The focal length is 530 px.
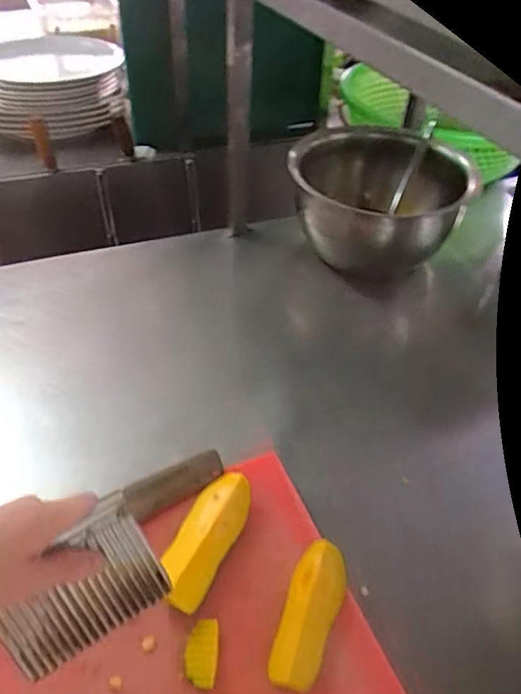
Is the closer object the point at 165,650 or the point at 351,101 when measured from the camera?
the point at 165,650

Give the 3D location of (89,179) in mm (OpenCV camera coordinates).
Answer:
(-396, -388, 1237)

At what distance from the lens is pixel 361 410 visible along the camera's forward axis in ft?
2.429

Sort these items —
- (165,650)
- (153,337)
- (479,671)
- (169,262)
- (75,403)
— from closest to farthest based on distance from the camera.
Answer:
(165,650) < (479,671) < (75,403) < (153,337) < (169,262)

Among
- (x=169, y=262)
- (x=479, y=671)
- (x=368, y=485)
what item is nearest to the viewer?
(x=479, y=671)

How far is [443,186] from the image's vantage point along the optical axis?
106.2 centimetres

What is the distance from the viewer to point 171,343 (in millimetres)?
895

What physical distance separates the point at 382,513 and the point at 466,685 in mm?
185

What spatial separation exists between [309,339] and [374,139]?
51.1cm

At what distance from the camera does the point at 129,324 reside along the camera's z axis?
911 mm

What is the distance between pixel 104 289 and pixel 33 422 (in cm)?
30.9

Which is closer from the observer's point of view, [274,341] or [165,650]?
[165,650]

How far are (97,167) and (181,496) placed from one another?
103.2cm

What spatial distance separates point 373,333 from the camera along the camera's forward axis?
35.22 inches

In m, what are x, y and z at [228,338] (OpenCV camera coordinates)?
(-0.055, -0.014, 0.916)

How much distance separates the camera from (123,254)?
1015 millimetres

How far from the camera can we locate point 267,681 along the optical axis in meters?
0.462

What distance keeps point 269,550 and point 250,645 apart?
0.099m

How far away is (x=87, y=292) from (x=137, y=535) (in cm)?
59.7

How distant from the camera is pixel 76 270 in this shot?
3.126ft

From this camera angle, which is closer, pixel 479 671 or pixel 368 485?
pixel 479 671

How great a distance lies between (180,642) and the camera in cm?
48.8

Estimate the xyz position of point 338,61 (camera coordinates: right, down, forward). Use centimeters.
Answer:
(25.4, -93.4, 174.4)
